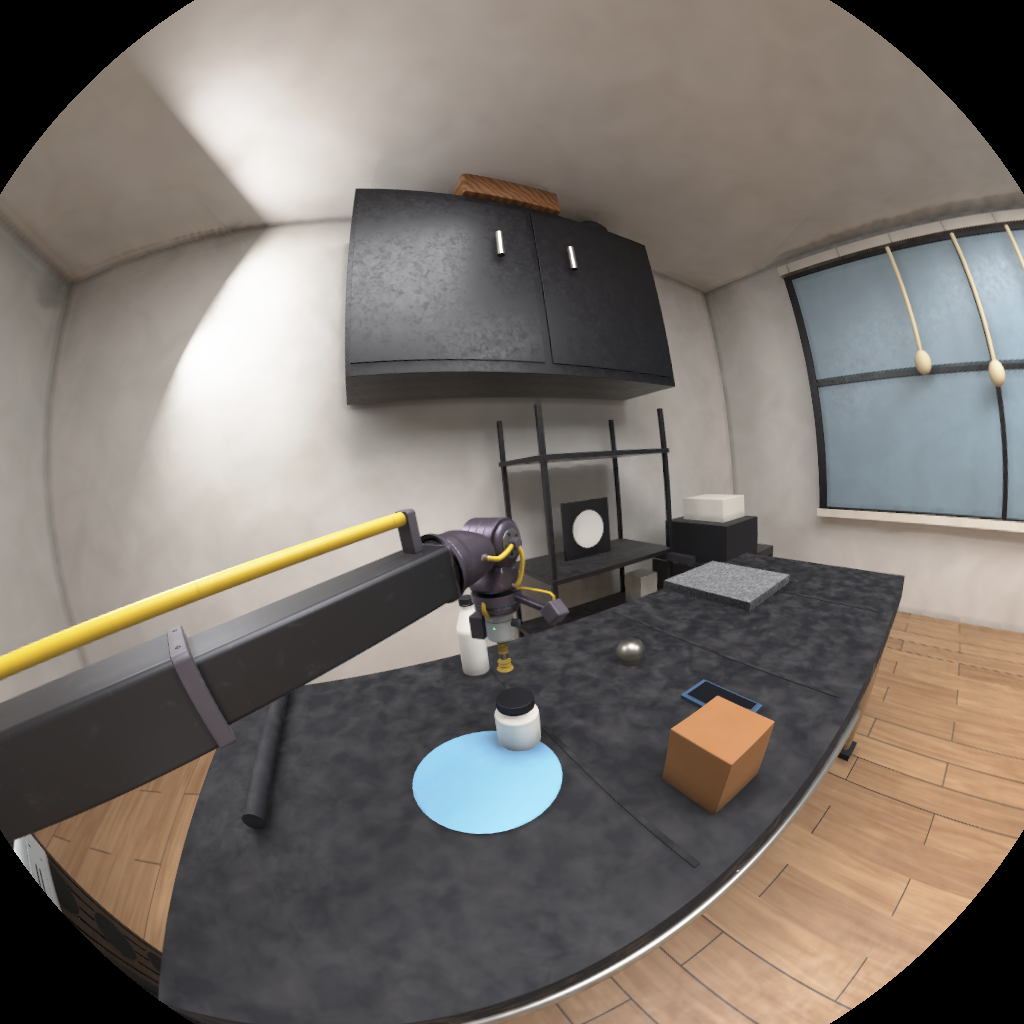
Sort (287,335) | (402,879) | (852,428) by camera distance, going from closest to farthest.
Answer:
(402,879) < (287,335) < (852,428)

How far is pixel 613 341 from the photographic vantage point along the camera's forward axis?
5.512ft

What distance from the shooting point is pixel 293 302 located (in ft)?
4.71

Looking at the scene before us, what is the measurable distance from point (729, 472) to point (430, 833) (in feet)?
11.23

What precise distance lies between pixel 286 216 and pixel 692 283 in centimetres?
322.4

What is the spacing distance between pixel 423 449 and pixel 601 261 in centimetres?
143.6

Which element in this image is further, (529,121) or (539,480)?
(539,480)

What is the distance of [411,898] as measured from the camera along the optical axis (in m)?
0.22

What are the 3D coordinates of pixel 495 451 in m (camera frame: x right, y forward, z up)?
(-0.090, 1.962, 0.330)

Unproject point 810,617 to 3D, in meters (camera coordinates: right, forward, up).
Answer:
(0.780, 0.696, -0.276)

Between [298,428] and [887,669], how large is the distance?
3.36 metres

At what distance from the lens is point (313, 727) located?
21.04 inches

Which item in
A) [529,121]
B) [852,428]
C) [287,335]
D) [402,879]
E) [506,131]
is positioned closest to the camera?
[402,879]

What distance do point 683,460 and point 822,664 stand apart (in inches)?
92.15

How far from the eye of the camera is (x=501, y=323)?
4.672 ft

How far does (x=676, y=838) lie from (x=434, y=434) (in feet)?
6.01

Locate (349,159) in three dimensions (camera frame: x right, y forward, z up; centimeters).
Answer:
(-77.5, 101.7, 168.1)

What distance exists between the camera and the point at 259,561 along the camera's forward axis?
0.24 meters

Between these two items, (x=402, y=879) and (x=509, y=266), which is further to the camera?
(x=509, y=266)

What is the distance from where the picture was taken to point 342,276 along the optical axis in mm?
1529

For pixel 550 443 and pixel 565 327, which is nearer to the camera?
pixel 565 327

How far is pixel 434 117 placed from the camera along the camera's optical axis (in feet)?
2.86

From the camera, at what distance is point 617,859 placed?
0.855ft
